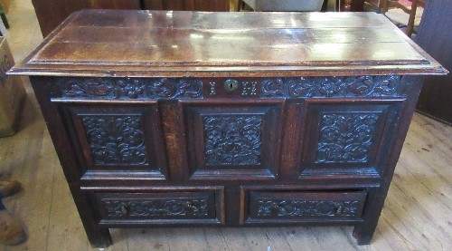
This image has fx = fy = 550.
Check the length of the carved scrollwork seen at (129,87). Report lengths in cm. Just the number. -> 48
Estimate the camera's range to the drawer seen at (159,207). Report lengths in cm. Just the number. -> 215
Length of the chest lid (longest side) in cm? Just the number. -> 149
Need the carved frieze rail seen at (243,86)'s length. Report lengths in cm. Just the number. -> 114
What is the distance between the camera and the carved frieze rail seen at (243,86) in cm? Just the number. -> 183
